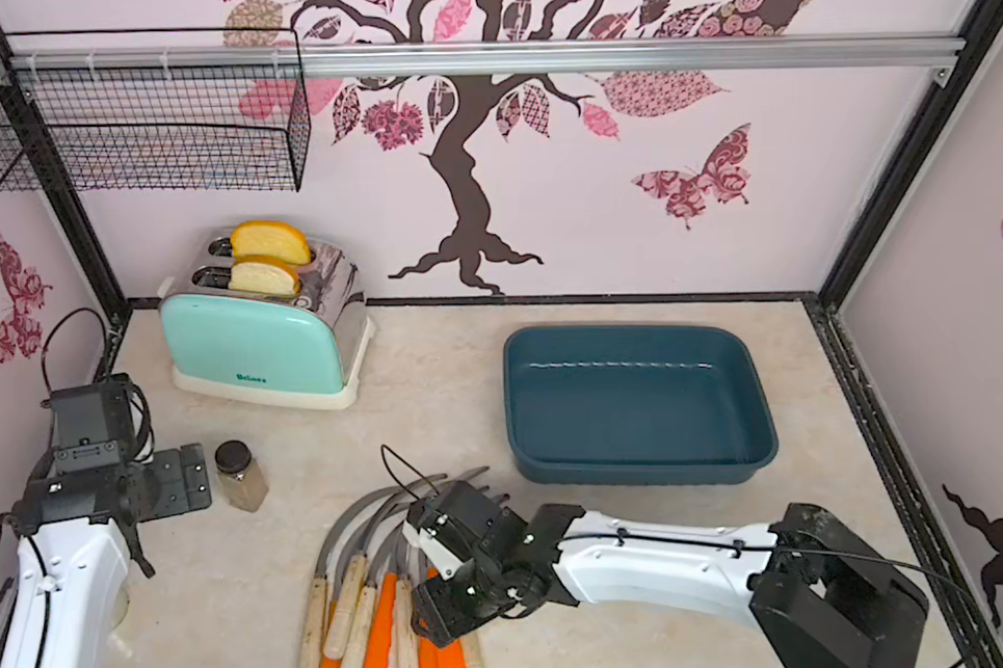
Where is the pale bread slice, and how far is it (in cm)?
(251, 275), 99.6 cm
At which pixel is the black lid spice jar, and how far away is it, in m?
(246, 489), 0.957 m
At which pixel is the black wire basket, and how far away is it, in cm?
(44, 131), 99.4 cm
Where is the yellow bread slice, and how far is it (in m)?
(272, 240), 1.027 m
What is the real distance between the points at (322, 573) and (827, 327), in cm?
91.1
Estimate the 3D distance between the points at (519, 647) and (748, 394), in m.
0.47
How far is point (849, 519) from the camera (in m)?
0.98
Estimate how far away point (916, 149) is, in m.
1.03
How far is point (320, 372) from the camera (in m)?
1.05
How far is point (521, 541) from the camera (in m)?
0.66
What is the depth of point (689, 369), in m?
1.15
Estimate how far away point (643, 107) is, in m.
1.03
